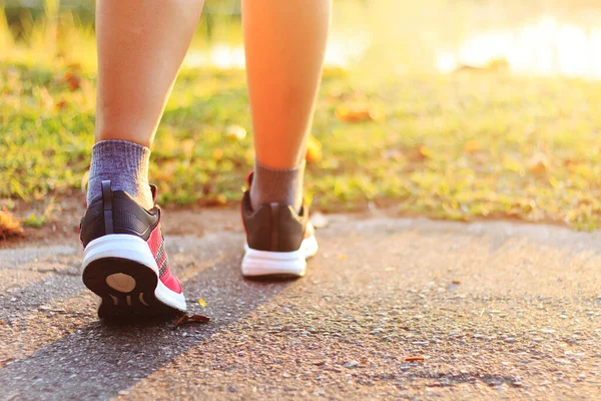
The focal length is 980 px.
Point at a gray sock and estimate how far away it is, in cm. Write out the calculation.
Location: (121, 170)
Edge pixels: (92, 150), (153, 202)
Size in the image = √((153 - 92)² + (202 - 150)²) = 80 px
Real size ≈ 8.1 cm
Depth = focal length × real size / size in the image = 980 × 8.1 / 80 = 99.2 cm
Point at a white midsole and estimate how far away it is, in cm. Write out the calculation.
Location: (135, 255)
Edge pixels: (96, 239), (184, 298)
Size in the image = √((184 - 96)² + (298 - 239)²) = 106 px
Real size ≈ 10.2 cm
Depth = focal length × real size / size in the image = 980 × 10.2 / 106 = 94.3 cm
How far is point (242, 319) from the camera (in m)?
1.07
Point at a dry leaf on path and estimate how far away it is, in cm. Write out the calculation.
Location: (191, 320)
Edge pixels: (175, 323), (209, 318)
Size in the image = √((209 - 175)² + (323 - 318)²) = 34 px
Real size ≈ 3.7 cm
Depth = focal length × real size / size in the image = 980 × 3.7 / 34 = 106.6 cm
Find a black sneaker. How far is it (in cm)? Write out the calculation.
Location: (127, 258)
Edge pixels: (102, 181), (149, 314)
Size in the image = √((149 - 102)² + (314 - 181)²) = 141 px
Real size ≈ 13.7 cm
Depth = focal length × real size / size in the image = 980 × 13.7 / 141 = 95.2 cm
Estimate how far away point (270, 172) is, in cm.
119.6
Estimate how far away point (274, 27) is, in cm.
110.2
